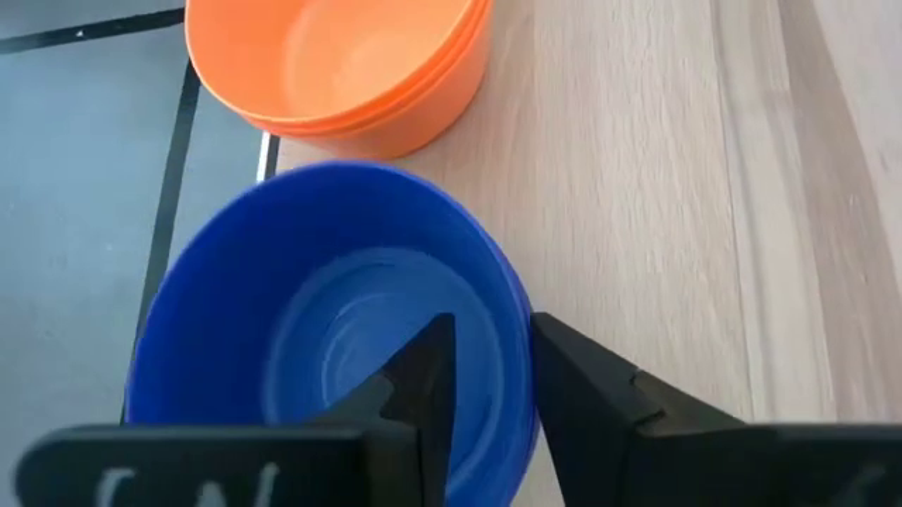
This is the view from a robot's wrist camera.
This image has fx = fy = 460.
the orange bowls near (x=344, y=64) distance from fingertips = 161 millimeters
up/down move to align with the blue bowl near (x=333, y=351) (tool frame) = 29 millimeters down
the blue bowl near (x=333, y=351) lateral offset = 52 millimeters left
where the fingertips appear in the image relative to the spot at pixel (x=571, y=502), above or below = above
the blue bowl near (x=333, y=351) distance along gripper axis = 41 millimeters
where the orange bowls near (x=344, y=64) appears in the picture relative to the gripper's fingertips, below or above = above
